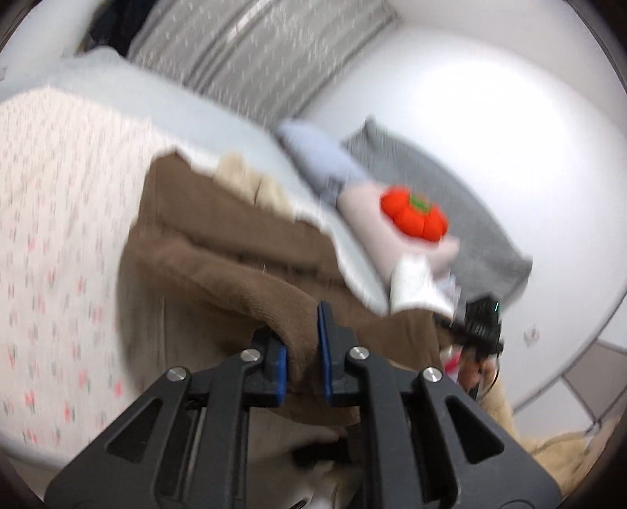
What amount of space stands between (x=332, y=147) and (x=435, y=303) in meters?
1.104

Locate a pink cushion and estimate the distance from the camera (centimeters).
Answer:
(372, 219), 100.3 centimeters

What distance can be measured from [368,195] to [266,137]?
83.1 cm

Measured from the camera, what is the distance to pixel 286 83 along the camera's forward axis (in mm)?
2075

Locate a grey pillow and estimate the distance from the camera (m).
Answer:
(453,217), 1.205 m

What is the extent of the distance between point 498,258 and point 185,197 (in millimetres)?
1380

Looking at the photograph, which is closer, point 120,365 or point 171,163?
point 120,365

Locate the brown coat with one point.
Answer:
(220,250)

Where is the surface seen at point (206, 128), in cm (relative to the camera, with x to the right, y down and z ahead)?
(-39.7, -49.1, 83.8)

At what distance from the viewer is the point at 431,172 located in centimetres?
139.3

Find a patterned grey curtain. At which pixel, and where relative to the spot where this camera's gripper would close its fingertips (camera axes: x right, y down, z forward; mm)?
(255, 51), offset (-459, -1909, 1550)

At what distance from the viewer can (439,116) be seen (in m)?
1.451

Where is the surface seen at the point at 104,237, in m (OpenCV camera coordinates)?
(-0.272, -0.015, 0.246)

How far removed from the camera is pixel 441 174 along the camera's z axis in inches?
53.09

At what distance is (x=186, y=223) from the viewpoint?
1.156 feet

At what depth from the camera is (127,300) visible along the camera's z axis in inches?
8.82

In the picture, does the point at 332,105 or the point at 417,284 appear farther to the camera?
the point at 332,105

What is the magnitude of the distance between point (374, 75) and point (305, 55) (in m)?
0.735

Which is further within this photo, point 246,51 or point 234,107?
point 234,107

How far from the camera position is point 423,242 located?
931mm

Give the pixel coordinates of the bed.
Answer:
(58, 234)

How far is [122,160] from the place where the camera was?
0.362 metres

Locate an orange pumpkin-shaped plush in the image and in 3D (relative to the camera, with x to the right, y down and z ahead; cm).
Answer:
[415, 215], at (48.1, -14.2, 95.6)
